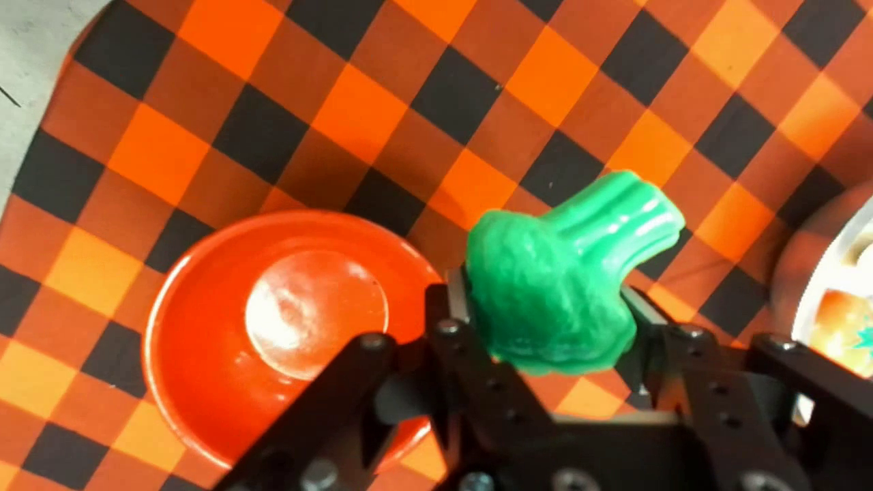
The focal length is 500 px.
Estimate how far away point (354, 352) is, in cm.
11.5
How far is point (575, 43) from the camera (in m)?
0.29
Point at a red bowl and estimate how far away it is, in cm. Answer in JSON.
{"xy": [204, 326], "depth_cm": 28.3}
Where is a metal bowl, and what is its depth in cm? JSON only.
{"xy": [824, 273], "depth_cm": 25.7}
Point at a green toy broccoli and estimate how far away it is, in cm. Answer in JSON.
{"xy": [576, 277], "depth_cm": 14.1}
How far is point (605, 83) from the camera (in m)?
0.30
